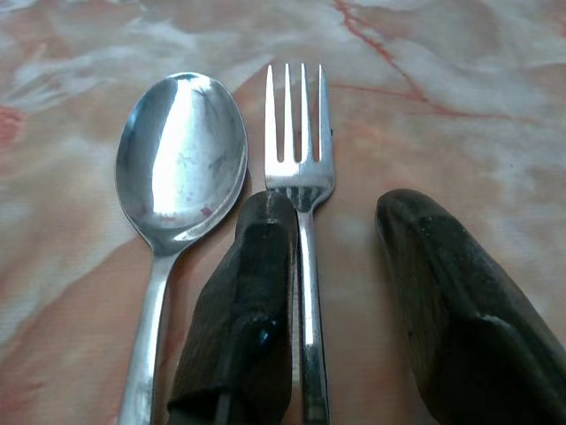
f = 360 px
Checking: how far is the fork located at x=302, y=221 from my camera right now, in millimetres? Close to 104 millimetres.
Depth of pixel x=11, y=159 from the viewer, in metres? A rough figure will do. 0.12 metres or so.
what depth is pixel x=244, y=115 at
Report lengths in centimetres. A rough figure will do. It's about 13 centimetres away.
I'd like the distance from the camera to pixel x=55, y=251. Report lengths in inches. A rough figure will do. Depth: 4 inches.
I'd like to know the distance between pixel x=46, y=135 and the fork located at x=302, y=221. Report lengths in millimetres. Around 101 millimetres, point to point.
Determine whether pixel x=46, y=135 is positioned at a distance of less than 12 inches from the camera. yep
